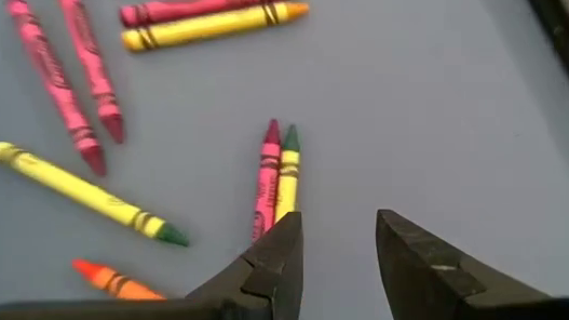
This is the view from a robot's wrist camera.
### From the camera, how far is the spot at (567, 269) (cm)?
roughly 16.4 cm

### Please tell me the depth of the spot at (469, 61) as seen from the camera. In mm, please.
roughly 187 mm

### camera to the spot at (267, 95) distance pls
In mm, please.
roughly 174 mm

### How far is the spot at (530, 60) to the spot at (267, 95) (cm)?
roughly 15.0 cm

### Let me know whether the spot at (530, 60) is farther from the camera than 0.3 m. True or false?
false

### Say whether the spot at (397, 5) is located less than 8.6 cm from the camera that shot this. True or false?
false

